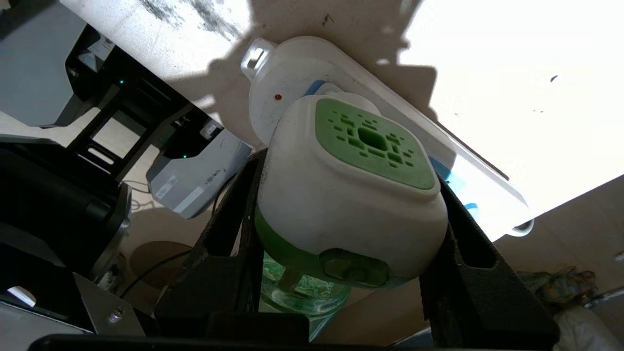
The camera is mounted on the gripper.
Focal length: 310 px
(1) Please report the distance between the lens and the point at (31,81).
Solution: I'd say 677 millimeters.
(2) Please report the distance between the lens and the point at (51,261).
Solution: I'd say 263 millimeters.
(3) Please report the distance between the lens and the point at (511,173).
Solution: I'd say 200 millimeters.
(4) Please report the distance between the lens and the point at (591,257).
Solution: I'd say 1342 millimeters.
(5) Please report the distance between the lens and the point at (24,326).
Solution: I'd say 225 millimeters.
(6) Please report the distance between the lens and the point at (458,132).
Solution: I'd say 184 millimeters.
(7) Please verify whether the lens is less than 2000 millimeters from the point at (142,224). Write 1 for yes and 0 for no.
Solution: 1
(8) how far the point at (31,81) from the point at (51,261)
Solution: They're about 628 millimeters apart.
